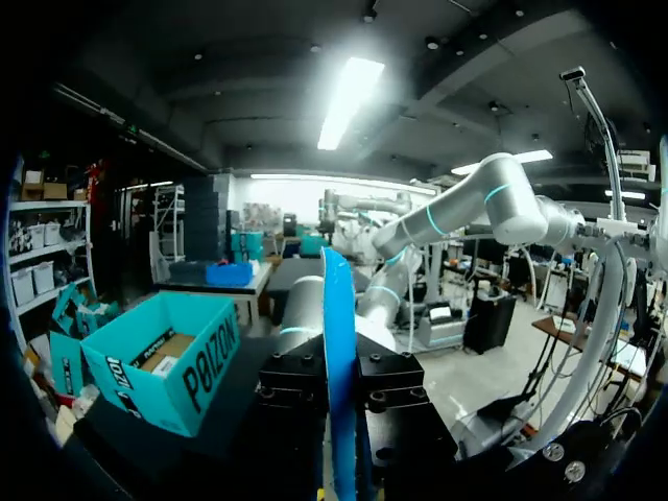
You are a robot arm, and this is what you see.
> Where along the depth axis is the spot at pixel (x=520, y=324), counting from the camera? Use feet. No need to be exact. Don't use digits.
seven feet
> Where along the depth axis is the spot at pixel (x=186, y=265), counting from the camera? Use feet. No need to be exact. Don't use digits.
five feet
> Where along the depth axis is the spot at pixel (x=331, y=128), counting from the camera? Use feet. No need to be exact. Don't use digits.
nine feet
